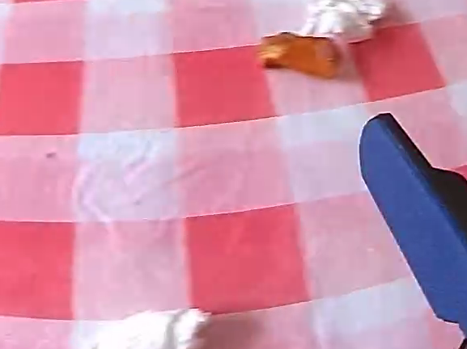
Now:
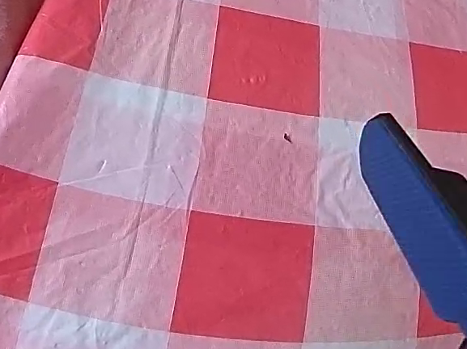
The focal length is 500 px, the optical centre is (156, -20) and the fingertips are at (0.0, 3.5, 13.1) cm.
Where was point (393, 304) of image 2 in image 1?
[159, 284]
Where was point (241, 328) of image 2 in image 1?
[18, 308]
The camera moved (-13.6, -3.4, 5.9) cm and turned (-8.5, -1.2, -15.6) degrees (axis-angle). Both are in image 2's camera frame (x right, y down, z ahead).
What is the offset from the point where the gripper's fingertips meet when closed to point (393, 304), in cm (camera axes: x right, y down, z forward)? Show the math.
Match in image 1: (159, 284)
Lens distortion: too large to triangulate
Depth ~ 17.1 cm
Right of the camera ~ 10.7 cm
Down from the camera ~ 14.6 cm
From the fingertips = (right, down, depth) - fingertips = (10.7, 14.6, 17.1) - (0.0, 3.5, 13.1) = (10.7, 11.1, 4.0) cm
Between the fingers? no
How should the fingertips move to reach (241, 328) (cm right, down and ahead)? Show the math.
Match in image 1: (18, 308)
Lens distortion: too large to triangulate
Depth ~ 16.5 cm
Right of the camera ~ 3.5 cm
Down from the camera ~ 14.2 cm
From the fingertips = (right, down, depth) - fingertips = (3.5, 14.2, 16.5) - (0.0, 3.5, 13.1) = (3.5, 10.7, 3.4) cm
Between the fingers? no
